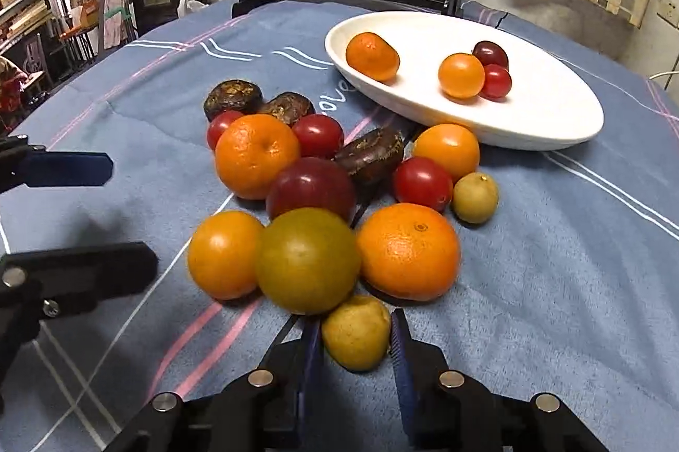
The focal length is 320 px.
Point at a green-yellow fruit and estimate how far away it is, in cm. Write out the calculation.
Position in the image: (356, 330)
Opposite edges: (334, 359), (386, 307)
Size in pixels = sqrt((386 - 334)^2 + (359 - 307)^2) = 74 px
Physical size: about 2.7 cm
Distance from the camera = focal length * physical size / size in pixels = 320 * 2.7 / 74 = 11.7 cm
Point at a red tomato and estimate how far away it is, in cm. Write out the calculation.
Position in the image: (420, 180)
Opposite edges: (393, 175), (452, 189)
Size in pixels = sqrt((452 - 393)^2 + (189 - 175)^2) = 61 px
Physical size: about 3.0 cm
Distance from the camera = focal length * physical size / size in pixels = 320 * 3.0 / 61 = 15.7 cm
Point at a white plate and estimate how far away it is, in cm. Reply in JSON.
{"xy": [550, 110], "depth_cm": 23.8}
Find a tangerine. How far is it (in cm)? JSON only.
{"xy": [258, 145], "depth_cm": 14.6}
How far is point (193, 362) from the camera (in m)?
0.12
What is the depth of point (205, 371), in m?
0.11
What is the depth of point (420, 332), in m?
0.13
